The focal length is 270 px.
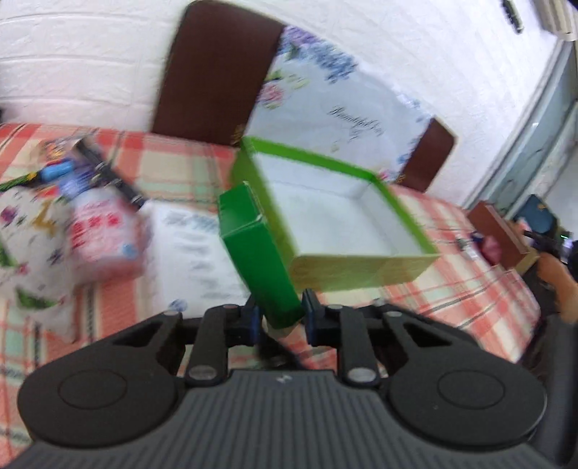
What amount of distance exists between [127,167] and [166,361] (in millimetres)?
318

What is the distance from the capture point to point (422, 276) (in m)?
0.430

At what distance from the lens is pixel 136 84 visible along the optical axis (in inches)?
13.71

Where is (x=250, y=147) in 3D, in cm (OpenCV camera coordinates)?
(-4.1, -11.0, 33.3)

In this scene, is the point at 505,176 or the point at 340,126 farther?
the point at 505,176

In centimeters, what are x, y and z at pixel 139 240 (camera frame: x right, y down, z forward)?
(-12.7, 0.7, 21.6)

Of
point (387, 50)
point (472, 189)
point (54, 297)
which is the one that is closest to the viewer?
point (54, 297)

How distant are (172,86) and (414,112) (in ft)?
1.838

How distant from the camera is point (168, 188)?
31.4 centimetres

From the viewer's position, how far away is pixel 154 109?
388mm

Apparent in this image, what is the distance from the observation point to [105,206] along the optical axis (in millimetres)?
211

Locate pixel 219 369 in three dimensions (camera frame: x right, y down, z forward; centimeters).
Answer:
(-1.6, 3.5, 6.2)

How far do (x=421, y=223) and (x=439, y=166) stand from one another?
31.4 cm

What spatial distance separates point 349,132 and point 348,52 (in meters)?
0.181

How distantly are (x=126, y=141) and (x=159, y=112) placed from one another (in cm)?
7.8

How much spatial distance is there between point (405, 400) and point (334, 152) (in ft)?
1.921

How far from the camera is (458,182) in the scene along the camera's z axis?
0.953 meters

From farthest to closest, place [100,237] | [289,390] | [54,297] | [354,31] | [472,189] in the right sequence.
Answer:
[472,189] > [354,31] > [100,237] > [54,297] > [289,390]

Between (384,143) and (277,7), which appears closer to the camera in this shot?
(277,7)

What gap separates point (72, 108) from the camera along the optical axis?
0.317m

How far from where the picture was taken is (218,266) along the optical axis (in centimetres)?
21.5

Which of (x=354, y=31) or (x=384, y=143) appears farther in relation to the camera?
(x=384, y=143)

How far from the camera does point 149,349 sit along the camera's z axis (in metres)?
0.066
